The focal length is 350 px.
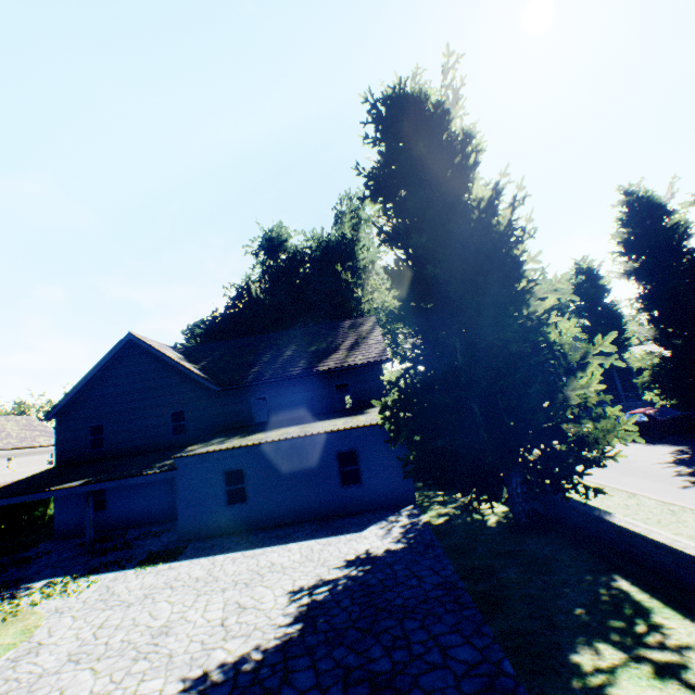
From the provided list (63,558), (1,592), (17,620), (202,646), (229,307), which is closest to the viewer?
(202,646)

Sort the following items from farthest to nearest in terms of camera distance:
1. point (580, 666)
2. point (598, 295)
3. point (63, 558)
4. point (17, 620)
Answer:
point (598, 295), point (63, 558), point (17, 620), point (580, 666)

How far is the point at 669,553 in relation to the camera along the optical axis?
601 cm

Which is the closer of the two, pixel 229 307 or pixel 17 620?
pixel 17 620

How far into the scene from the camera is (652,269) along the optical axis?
866 inches

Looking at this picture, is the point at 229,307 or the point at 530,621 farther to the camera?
the point at 229,307

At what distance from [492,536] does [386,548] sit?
2.97 metres

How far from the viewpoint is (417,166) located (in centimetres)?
1156

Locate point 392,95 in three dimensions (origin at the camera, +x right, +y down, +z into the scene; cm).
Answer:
(151, -849, 1168)

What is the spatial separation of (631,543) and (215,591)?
9637 millimetres

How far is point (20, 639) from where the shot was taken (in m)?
8.20

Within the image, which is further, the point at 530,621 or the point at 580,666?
the point at 530,621

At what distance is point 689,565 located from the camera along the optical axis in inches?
223

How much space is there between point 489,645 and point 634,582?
325 centimetres

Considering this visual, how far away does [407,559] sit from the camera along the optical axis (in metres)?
9.01

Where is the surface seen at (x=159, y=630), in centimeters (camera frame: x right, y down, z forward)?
(-408, 612, 752)

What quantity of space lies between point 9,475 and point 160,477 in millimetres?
37643

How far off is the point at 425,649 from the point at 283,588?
14.1ft

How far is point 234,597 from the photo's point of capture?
27.8ft

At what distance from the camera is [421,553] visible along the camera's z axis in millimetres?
9266

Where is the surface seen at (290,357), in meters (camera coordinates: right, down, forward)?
(-3.73, 0.68, 22.75)

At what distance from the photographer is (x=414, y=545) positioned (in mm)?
9867

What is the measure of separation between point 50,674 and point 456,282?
1276 cm
